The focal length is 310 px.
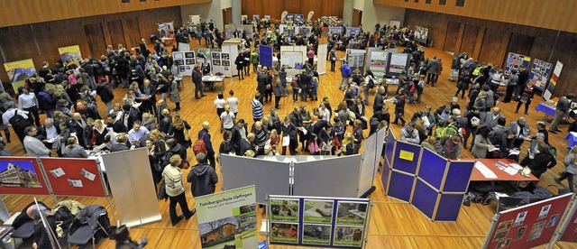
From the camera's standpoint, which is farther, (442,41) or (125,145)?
(442,41)

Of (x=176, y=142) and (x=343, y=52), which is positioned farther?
(x=343, y=52)

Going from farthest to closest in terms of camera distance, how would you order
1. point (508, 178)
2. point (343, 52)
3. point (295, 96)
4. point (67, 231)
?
point (343, 52) → point (295, 96) → point (508, 178) → point (67, 231)

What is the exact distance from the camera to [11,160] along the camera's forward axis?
5750mm

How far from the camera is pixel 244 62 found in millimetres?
16156

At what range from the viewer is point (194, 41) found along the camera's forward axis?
28.5 m

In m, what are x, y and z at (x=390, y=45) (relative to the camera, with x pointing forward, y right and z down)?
(23.34, 7.61, -5.87)

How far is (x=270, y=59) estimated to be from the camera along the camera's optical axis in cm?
1650

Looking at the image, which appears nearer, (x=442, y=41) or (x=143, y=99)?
(x=143, y=99)

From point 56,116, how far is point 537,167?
11.7 meters

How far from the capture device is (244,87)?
15234 millimetres

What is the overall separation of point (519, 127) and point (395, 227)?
471 centimetres

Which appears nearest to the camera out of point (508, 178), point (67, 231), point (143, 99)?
point (67, 231)

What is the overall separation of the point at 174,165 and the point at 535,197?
284 inches

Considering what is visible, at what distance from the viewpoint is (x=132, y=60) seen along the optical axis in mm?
13242

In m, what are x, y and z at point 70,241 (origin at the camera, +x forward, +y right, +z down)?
(5.37, -3.72, 2.00)

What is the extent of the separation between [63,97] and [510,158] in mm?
12953

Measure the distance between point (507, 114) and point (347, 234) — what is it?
10.8 metres

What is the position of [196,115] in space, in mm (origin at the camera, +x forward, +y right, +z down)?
(12031, -3507, -363)

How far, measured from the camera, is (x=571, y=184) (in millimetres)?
7324

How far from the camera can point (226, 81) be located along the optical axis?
53.5ft

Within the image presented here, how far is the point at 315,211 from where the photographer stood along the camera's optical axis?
4.75 m

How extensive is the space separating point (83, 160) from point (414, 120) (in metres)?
7.90
